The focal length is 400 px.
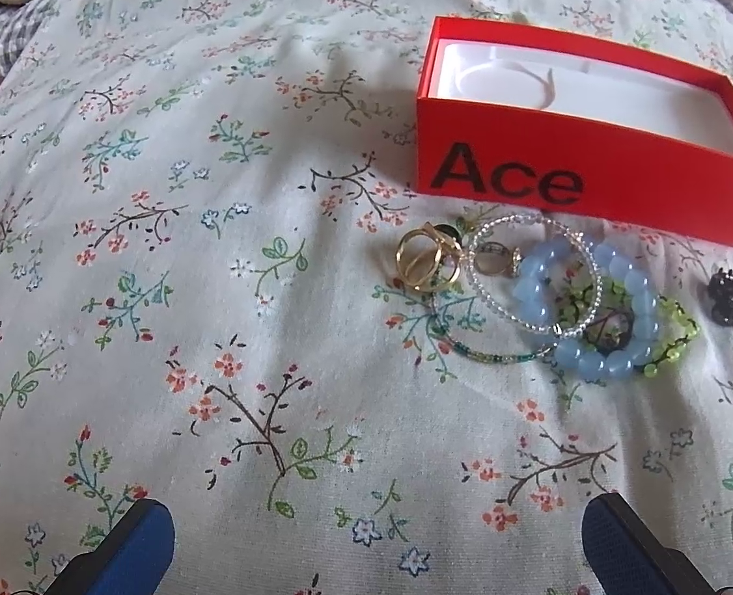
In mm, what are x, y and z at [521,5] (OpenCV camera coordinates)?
(144, -288, 380)

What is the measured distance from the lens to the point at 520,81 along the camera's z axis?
0.231 metres

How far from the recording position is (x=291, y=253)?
0.208m

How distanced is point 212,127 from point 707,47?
1.595 ft

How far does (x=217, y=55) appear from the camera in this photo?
1.049ft

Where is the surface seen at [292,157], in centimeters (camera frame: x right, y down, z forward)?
(-3.9, -7.5, 24.2)

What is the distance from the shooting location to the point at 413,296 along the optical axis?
0.195 meters

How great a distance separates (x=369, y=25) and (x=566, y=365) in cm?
32.9

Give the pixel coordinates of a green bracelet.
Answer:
(672, 331)

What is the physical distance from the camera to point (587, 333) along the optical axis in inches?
7.20

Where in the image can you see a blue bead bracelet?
[588,309]

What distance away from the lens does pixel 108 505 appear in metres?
0.141

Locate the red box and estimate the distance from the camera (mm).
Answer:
(593,175), 197 mm

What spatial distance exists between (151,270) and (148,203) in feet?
0.153

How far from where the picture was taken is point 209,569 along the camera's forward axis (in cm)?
12.9

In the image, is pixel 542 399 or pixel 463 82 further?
pixel 463 82

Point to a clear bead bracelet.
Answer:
[536,279]

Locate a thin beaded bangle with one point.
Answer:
[484, 351]

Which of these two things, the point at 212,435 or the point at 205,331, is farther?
the point at 205,331

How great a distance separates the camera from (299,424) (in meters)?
0.162

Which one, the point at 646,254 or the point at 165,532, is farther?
the point at 646,254

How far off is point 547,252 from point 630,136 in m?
0.067
